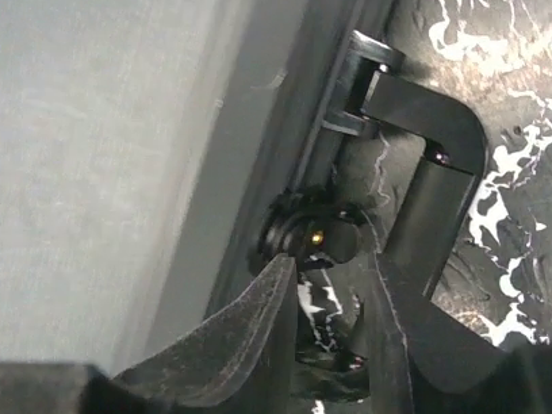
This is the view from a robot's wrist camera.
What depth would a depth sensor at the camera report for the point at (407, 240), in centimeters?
23.1 centimetres
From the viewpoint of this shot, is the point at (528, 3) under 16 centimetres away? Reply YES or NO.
NO
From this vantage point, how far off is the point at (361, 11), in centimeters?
20.2 centimetres
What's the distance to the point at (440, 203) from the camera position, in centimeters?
22.4 centimetres
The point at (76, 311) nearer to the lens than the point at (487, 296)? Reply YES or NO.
YES
